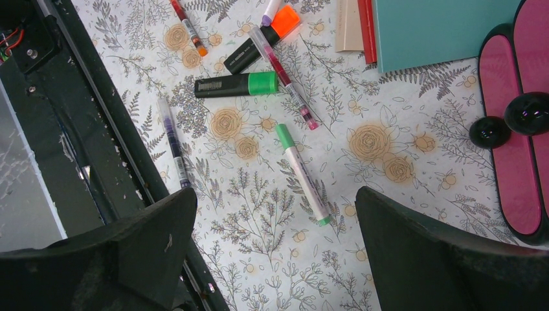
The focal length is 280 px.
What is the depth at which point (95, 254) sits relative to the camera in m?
0.07

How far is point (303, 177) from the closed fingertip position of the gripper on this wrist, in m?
0.16

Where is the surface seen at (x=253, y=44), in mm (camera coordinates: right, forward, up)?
(-29, 339, 139)

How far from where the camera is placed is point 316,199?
0.30 m

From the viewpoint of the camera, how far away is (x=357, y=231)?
0.30 metres

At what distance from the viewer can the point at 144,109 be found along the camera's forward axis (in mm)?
376

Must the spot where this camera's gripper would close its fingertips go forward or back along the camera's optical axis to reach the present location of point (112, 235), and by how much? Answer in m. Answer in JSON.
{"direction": "back", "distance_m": 0.067}

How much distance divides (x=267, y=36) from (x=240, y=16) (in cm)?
6.2

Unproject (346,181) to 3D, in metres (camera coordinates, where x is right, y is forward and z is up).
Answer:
(0.076, 0.307, -0.024)

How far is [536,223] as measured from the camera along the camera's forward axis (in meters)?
0.22

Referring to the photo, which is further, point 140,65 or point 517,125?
point 140,65

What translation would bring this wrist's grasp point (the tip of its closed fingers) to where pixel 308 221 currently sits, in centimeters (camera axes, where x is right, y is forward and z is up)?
(3.5, 16.1, -5.1)

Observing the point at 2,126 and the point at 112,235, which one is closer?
the point at 112,235

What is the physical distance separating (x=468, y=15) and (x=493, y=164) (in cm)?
15.1

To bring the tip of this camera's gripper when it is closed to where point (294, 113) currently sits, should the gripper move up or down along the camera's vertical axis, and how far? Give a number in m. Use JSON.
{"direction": "up", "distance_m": 0.071}

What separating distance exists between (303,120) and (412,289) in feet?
0.84

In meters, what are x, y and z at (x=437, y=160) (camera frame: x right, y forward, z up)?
(0.167, 0.290, -0.002)

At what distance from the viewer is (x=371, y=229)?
0.12m

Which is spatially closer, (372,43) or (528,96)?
(528,96)

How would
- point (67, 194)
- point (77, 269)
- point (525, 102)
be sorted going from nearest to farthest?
point (77, 269) < point (525, 102) < point (67, 194)

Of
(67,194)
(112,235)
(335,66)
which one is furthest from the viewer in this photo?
(67,194)

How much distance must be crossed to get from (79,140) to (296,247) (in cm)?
33.4

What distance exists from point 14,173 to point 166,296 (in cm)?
45.4

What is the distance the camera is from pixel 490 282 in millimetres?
55

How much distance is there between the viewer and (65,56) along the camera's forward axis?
0.42 metres

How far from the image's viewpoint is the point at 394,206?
0.11 meters

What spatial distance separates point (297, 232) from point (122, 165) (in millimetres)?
247
